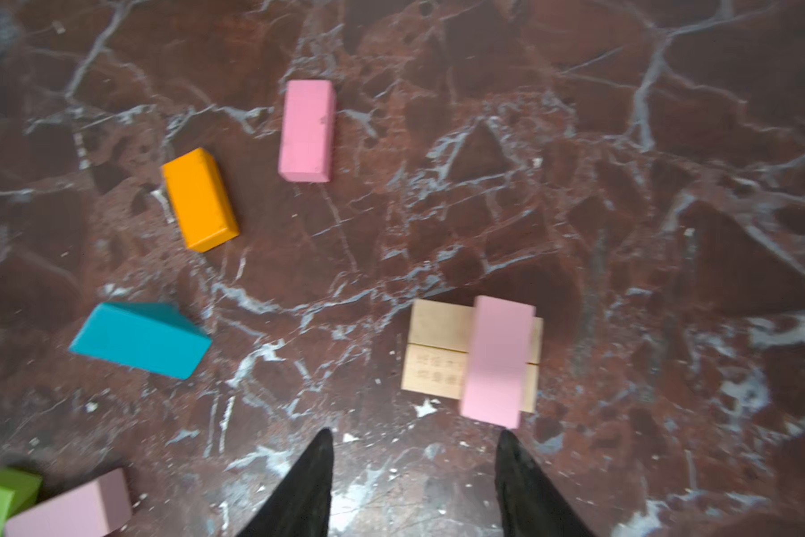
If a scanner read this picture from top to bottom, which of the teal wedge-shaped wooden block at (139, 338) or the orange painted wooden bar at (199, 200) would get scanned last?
the teal wedge-shaped wooden block
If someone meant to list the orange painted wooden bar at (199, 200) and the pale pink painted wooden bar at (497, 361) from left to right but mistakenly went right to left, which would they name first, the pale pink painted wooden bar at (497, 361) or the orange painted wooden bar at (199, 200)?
the pale pink painted wooden bar
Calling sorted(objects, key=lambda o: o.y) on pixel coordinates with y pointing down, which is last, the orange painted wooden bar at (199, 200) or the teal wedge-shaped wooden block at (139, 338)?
the teal wedge-shaped wooden block
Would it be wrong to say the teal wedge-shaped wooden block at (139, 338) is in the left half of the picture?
no
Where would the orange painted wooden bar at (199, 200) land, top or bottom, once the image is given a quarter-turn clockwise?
top
